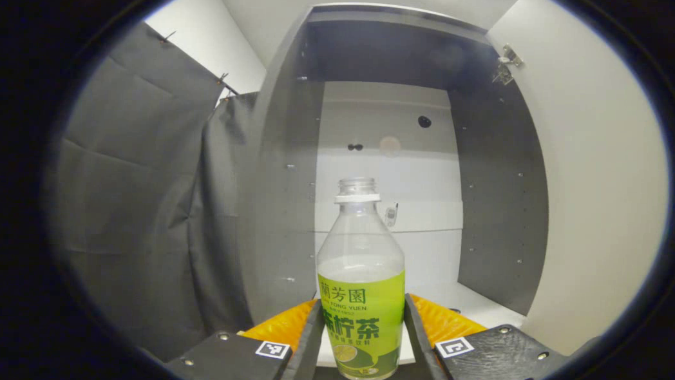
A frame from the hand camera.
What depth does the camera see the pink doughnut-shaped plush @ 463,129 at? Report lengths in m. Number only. Not found.
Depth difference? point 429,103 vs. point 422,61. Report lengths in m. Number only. 0.140
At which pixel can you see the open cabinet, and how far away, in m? 390,168, 0.497 metres
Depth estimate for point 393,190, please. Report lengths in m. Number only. 0.487
